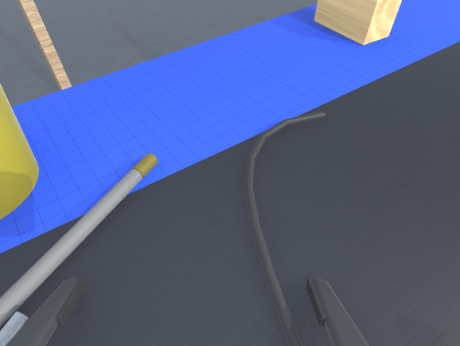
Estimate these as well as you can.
Query: Compute the x-y correction (tool frame, no approach) needed to point the gripper at point (24, 229). Use a full sentence.
Result: In the plane normal to the approach direction, the tool must move to align with point (24, 229) by 3.2 inches left and 0.3 inches up.
Query: Sideways and up-down adjustment to point the claw at the block at (358, 10)? Use a full sentence.
Result: The alignment correction needed for the block at (358, 10) in the gripper's frame is 4.7 inches right and 4.4 inches up.
Query: How far is it, along the gripper's heading, from the fingertips to the pen at (56, 254)? Use a full sentence.
Result: In the pointing direction, the distance still to close between the jaws and the pen at (56, 254) is 0.4 inches.
Query: Check the distance from my fingertips to point (77, 254). Use a full sentence.
Result: From the fingertips, the distance to point (77, 254) comes to 2.1 inches.
Query: I need to point straight at the pen at (56, 254). How much left/right, how much up/down? Use a full sentence.
Result: Aligning the claw with the pen at (56, 254) in the gripper's own frame takes 2.2 inches left and 0.2 inches up.
